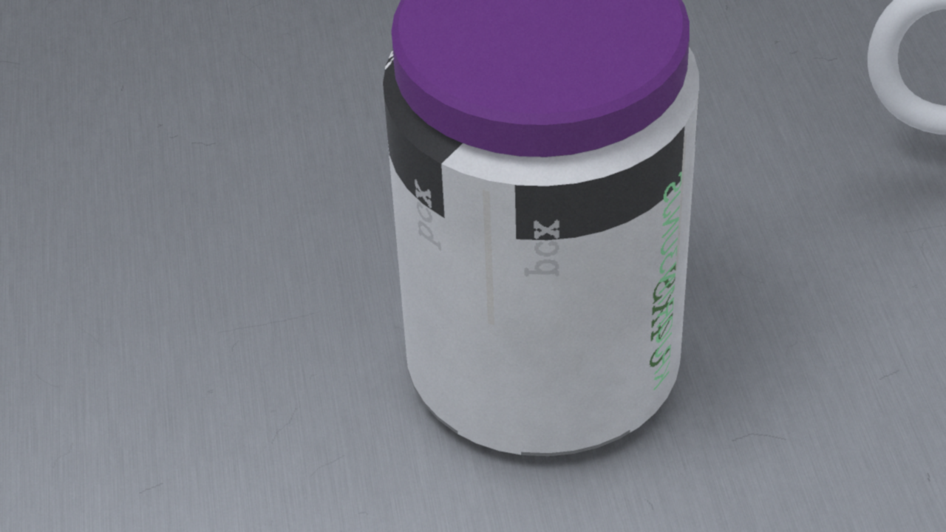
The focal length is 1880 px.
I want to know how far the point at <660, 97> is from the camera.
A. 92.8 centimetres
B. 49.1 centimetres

B.

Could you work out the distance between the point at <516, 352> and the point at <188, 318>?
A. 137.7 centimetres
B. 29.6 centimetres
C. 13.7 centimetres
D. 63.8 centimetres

C.

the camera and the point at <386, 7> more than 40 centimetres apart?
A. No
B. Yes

B.

